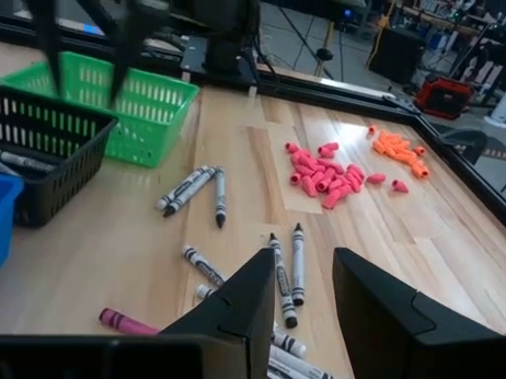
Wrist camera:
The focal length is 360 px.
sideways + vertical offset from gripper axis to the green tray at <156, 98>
Correction is 0.148 meters left and 0.020 meters up.
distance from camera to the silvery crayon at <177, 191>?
It's about 0.322 meters away.
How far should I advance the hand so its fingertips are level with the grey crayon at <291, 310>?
0.109 meters ahead.
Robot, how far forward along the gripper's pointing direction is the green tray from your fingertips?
0.328 meters or so.
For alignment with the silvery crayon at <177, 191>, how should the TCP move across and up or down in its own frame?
Go 0.098 meters left and 0.051 meters down.
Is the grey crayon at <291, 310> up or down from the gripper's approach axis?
Move down.
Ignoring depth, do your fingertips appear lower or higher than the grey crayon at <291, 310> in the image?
The fingertips are higher in the image.
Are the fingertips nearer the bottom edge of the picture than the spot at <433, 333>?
No.
